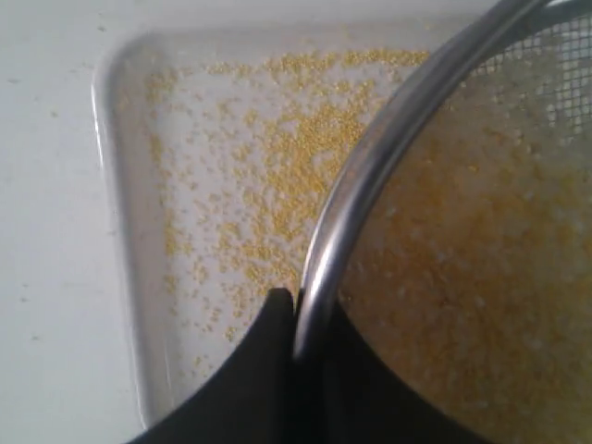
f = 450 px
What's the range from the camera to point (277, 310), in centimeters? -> 10.2
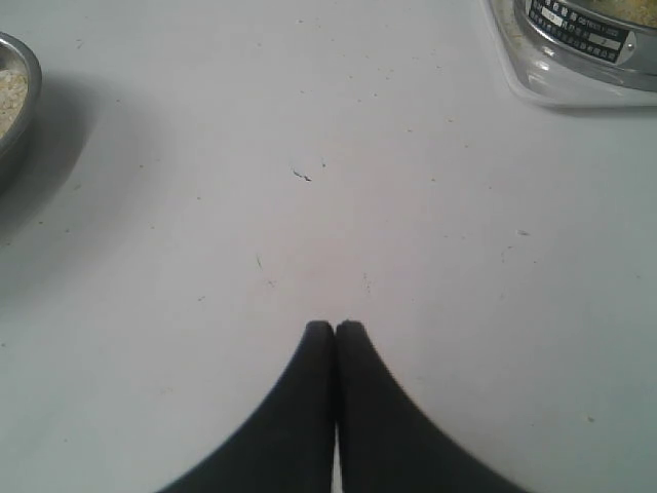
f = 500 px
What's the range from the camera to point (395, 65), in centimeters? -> 39.9
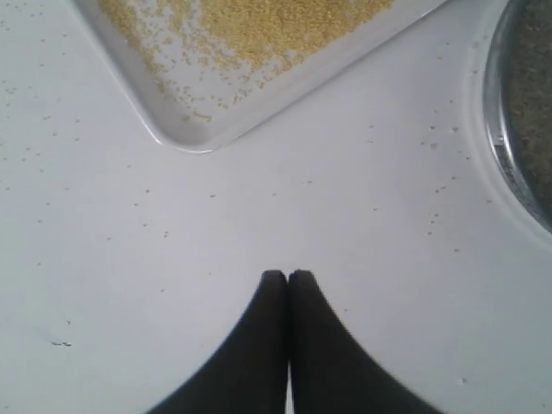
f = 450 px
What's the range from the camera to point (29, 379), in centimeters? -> 32.5
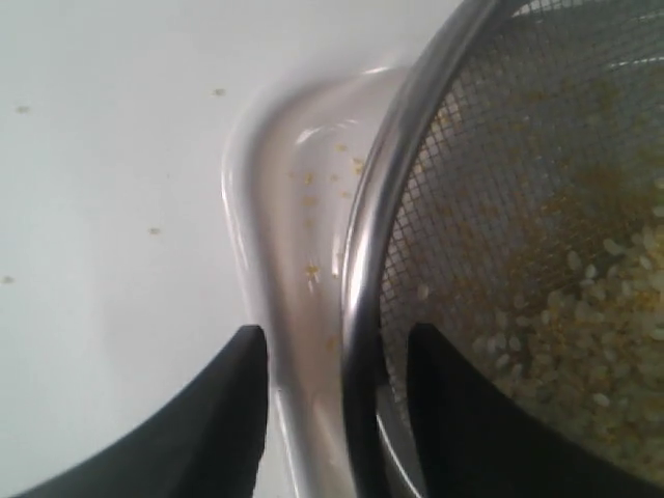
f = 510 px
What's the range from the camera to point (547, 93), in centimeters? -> 13.4
